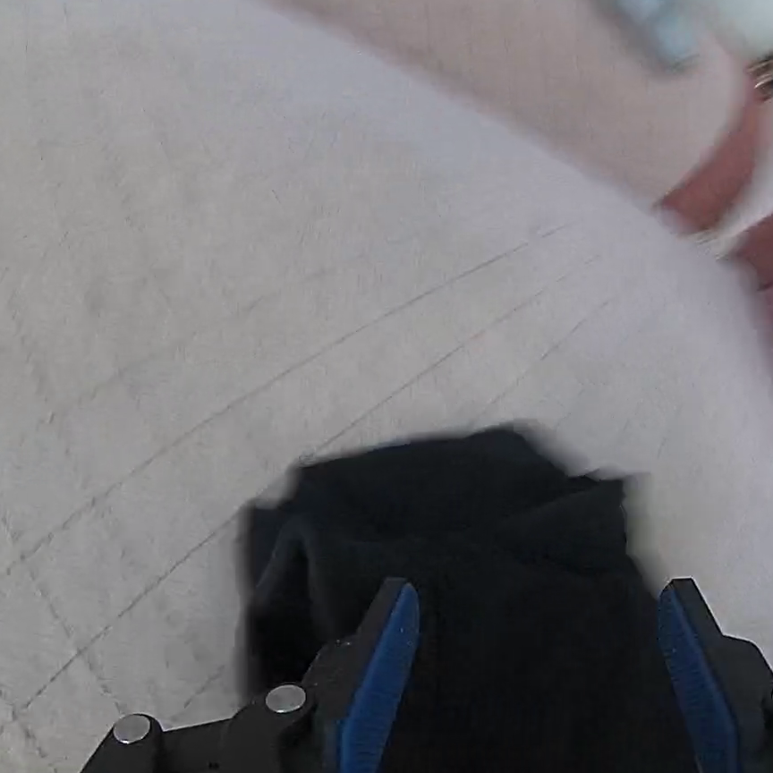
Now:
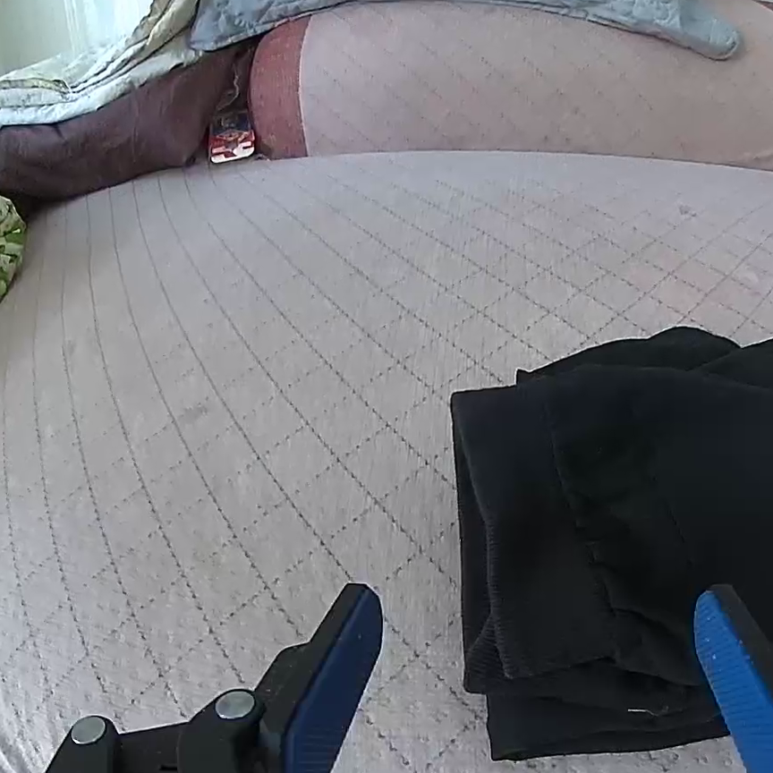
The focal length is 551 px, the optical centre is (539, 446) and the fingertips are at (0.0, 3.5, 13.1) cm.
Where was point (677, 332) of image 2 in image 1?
[499, 436]
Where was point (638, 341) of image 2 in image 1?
[454, 439]
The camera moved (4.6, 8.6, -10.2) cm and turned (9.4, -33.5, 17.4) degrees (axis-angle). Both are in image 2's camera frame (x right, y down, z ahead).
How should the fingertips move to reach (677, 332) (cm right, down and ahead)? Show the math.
In image 1: (499, 436)
Lens distortion: small
Without the rotation = (499, 436) rotated by (-9.4, 33.5, -17.4) degrees = (860, 493)
Disparity in x = 860 − 677 = 183 px
Pixels from centre = 860 − 539 = 321 px
Depth = (focal length × move right − pixels from centre × move ahead) ÷ disparity = (551 × 4.6 − 321 × (-10.2)) ÷ 183 = (2534.6 − (-3274.2)) ÷ 183 = 5808.8 ÷ 183 = 31.7 cm
Right of the camera ≈ 8.3 cm
Down from the camera ≈ -6.8 cm
From the fingertips = (right, down, depth) − fingertips = (8.3, -6.8, 31.7) − (0.0, 3.5, 13.1) = (8.3, -10.3, 18.6) cm
Would closing now pinch that exact spot? no
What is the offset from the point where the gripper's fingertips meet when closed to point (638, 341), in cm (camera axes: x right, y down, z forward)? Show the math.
In image 1: (454, 439)
Lens distortion: small
Without the rotation = (454, 439) rotated by (-9.4, 33.5, -17.4) degrees = (807, 510)
Disparity in x = 807 − 638 = 169 px
Pixels from centre = 807 − 539 = 268 px
Depth = (focal length × move right − pixels from centre × move ahead) ÷ disparity = (551 × 4.6 − 268 × (-10.2)) ÷ 169 = (2534.6 − (-2733.6)) ÷ 169 = 5268.2 ÷ 169 = 31.2 cm
Right of the camera ≈ 5.7 cm
Down from the camera ≈ -6.1 cm
From the fingertips = (right, down, depth) − fingertips = (5.7, -6.1, 31.2) − (0.0, 3.5, 13.1) = (5.7, -9.6, 18.1) cm
Would closing now pinch that exact spot? no
